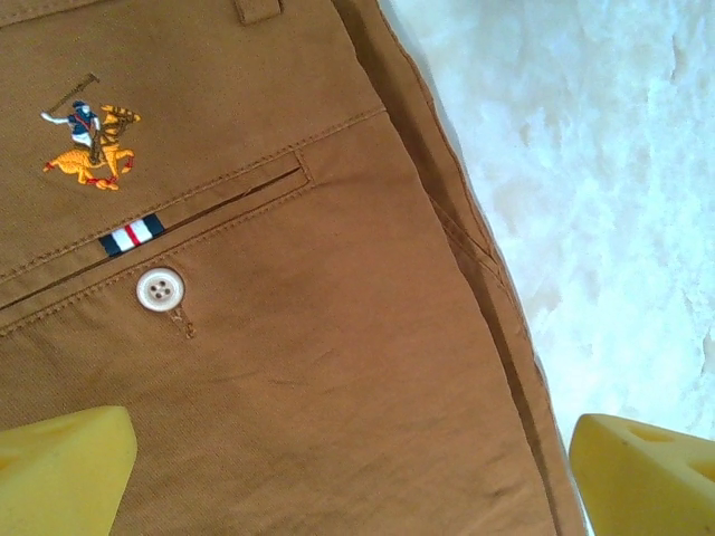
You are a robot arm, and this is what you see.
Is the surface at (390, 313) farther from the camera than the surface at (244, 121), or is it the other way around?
surface at (390, 313)
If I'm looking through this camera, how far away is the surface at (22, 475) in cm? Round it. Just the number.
6
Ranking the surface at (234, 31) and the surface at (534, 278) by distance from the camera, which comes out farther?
surface at (534, 278)
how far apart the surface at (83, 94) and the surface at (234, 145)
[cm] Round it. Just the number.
5
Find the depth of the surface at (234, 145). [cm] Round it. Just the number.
17
